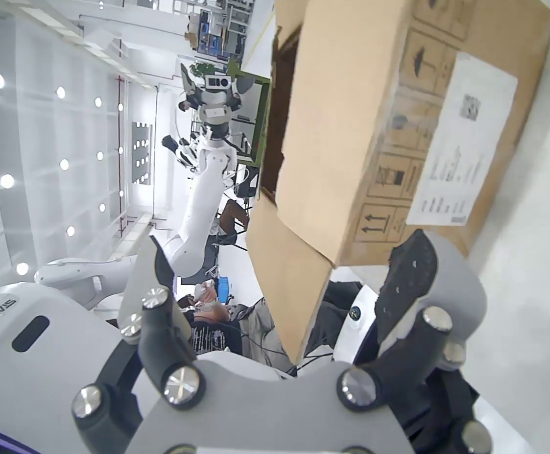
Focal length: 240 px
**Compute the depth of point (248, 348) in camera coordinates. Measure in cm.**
104.4 cm.

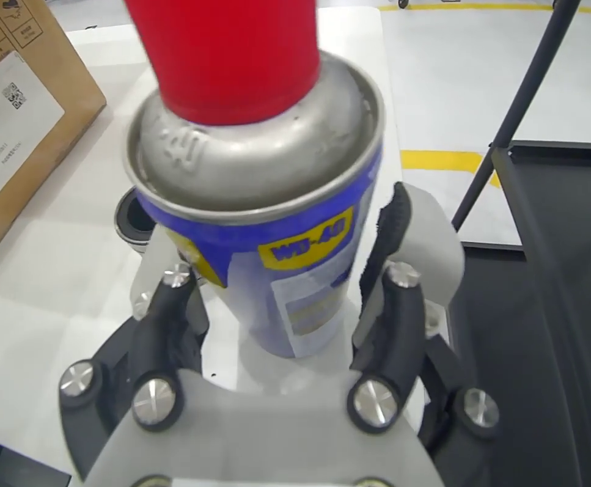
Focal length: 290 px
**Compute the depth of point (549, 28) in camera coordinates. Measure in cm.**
34.8 cm.

